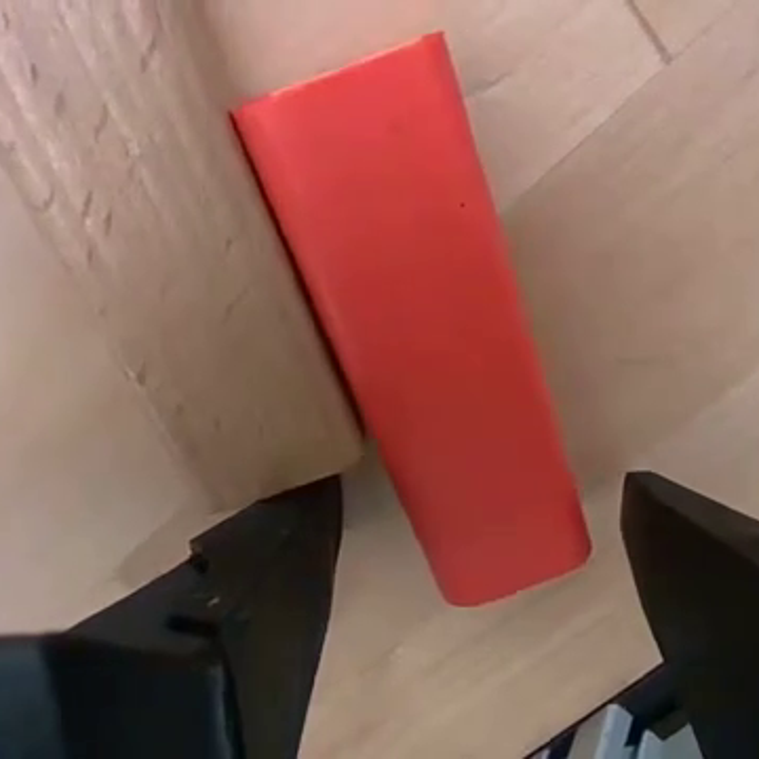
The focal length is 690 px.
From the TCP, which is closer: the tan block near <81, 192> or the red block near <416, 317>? the red block
